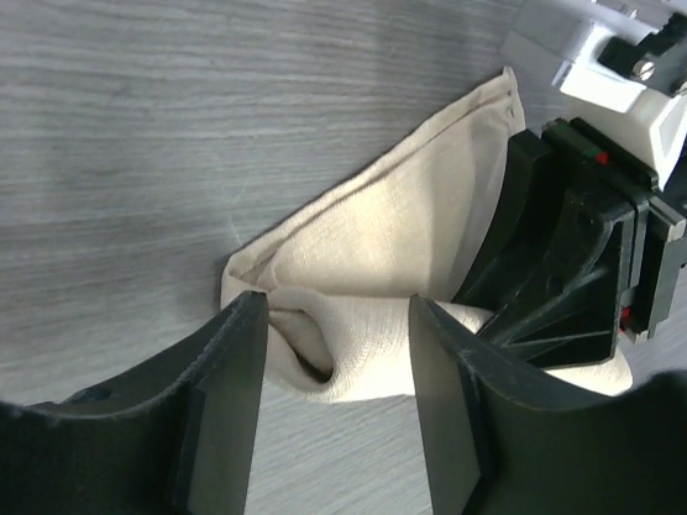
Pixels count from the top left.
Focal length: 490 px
[request] Let me know how far beyond the surface at [449, 279] the surface at [640, 8] sits along the viewing direction. Reply in plain English.
[reply] Measured from the camera, the surface at [640, 8] sits behind the surface at [449, 279] by 0.085 m.
[request] Please give distance of the surface at [261, 224] from the surface at [682, 68]. Reply in plain English.
[reply] The direct distance between the surface at [261, 224] and the surface at [682, 68] works out to 0.158 m.
[request] How far is the surface at [449, 279] from the surface at [71, 371]? Reply in plain English.
[reply] The surface at [449, 279] and the surface at [71, 371] sit about 0.186 m from each other.
